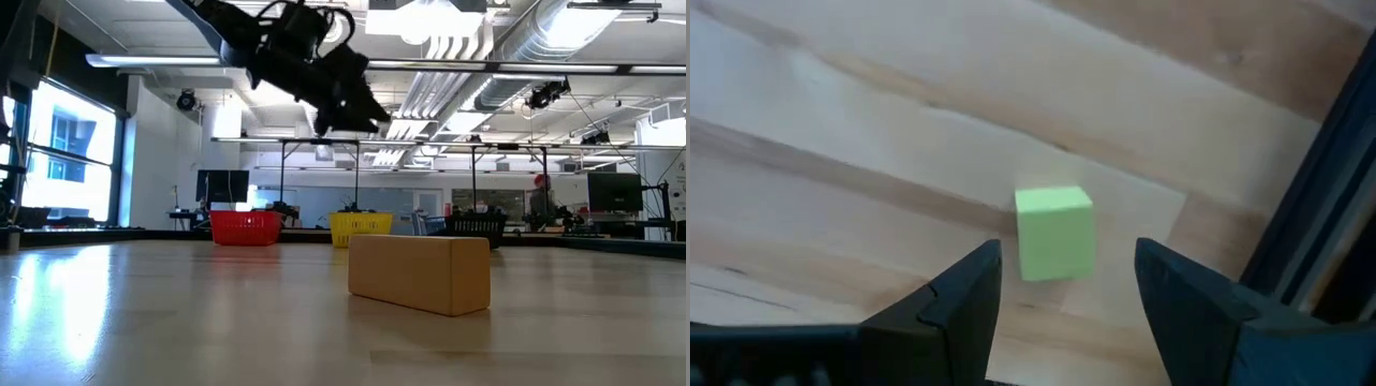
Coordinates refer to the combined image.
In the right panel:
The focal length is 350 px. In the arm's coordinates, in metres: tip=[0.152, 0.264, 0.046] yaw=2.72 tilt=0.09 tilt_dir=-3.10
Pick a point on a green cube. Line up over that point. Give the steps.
Green cube: at (1055, 231)
Going straight down, the gripper lands at: (1060, 217)
Error right in the picture ~ -0.002 m
Error up in the picture ~ -0.005 m
Picture right, in the arm's axes = (cos(yaw), sin(yaw)) = (cos(2.72), sin(2.72)) = (-0.912, 0.409)
Picture up, in the arm's axes = (-sin(yaw), cos(yaw)) = (-0.409, -0.912)
Move = error right * picture right + error up * picture up = -0.002 * (-0.912, 0.409) + (-0.005) * (-0.409, -0.912) = (0.004, 0.004) m
Target = tip + move = (0.152, 0.264) + (0.004, 0.004) = (0.156, 0.268) m
Distance to move = sqrt(0.004**2 + 0.004**2) = 0.006 m
Already lined up (within 0.02 m)? 0.006 < 0.02, so yes
